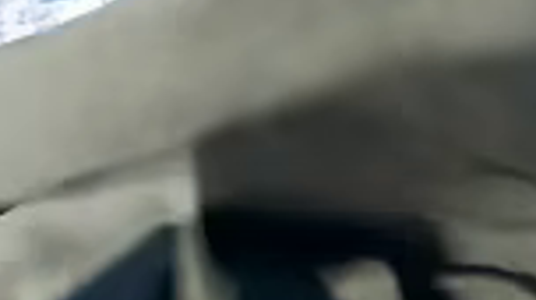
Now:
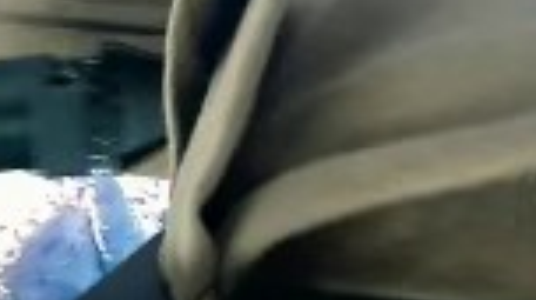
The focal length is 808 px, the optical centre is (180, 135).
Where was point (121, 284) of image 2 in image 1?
on the gripper
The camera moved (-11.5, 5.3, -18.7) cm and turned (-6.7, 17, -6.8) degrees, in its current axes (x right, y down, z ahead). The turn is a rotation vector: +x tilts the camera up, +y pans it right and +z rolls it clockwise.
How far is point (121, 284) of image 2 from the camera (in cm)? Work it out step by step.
In image 1: it moves with the camera, so can't triangulate
Depth ≈ 13.2 cm
